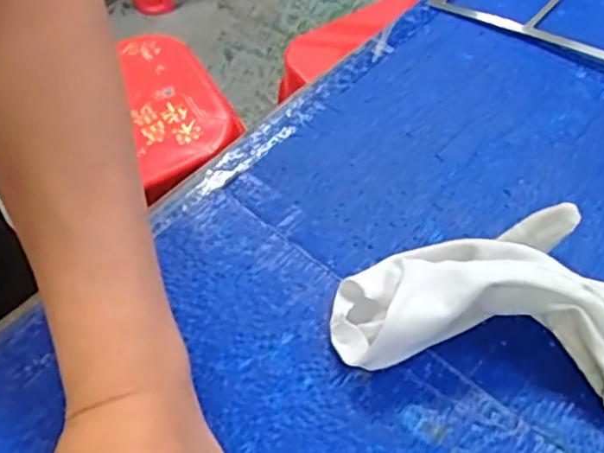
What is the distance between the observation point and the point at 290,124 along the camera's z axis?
42.3cm

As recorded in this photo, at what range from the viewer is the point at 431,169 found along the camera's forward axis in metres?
0.384

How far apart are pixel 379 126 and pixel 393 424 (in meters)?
0.189

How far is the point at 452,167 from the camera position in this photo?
1.260 feet

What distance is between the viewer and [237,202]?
15.23 inches

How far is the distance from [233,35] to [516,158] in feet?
5.387

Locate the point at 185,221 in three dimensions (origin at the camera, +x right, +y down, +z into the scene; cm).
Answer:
(-6.5, -0.3, 37.9)

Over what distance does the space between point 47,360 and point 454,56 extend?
304 mm

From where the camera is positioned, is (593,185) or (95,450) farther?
(593,185)

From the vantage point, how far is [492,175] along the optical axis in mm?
375

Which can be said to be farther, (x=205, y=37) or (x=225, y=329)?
(x=205, y=37)

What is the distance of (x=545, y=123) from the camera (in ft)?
1.291

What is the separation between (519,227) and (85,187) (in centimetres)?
20.3

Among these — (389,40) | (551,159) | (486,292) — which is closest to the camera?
(486,292)

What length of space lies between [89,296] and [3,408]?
0.101 m

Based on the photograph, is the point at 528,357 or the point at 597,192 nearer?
the point at 528,357

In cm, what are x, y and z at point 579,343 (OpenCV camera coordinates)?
(11.9, 5.0, 28.2)

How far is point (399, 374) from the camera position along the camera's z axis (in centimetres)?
30.8

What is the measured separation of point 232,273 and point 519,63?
0.759 feet

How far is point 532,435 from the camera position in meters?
0.285

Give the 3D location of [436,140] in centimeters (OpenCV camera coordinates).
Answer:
(8.0, -5.1, 39.7)

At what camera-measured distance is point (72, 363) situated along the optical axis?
267 millimetres

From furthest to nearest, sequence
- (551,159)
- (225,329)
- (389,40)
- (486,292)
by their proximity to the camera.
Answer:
(389,40) → (551,159) → (225,329) → (486,292)
